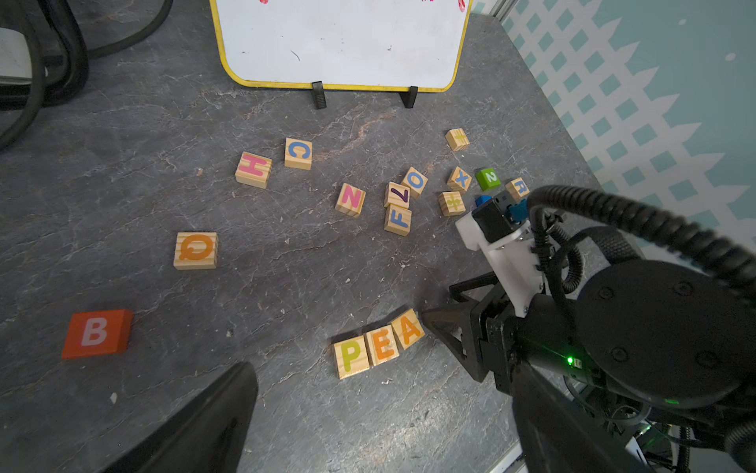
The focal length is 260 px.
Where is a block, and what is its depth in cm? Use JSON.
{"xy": [98, 330], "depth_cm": 19.5}
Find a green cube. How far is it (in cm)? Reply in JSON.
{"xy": [489, 181], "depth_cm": 41.8}
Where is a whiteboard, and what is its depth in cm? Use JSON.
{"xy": [358, 45], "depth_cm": 34.5}
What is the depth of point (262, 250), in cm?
27.2
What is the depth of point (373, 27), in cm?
34.5
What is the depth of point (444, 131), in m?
0.446
